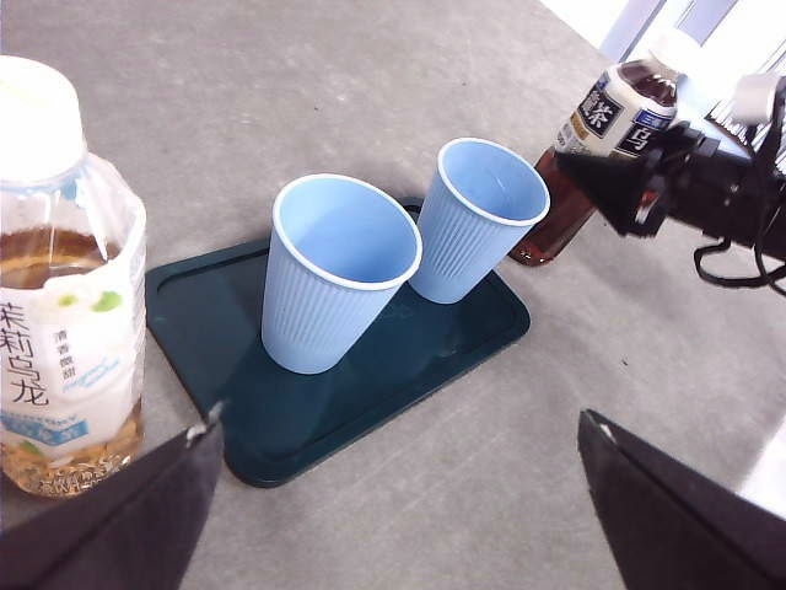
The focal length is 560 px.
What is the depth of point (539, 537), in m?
0.356
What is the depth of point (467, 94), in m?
0.676
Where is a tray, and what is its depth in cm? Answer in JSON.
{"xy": [287, 420], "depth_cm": 34.1}
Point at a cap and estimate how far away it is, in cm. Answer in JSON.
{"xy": [42, 141], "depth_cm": 14.2}
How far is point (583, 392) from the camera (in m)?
0.446
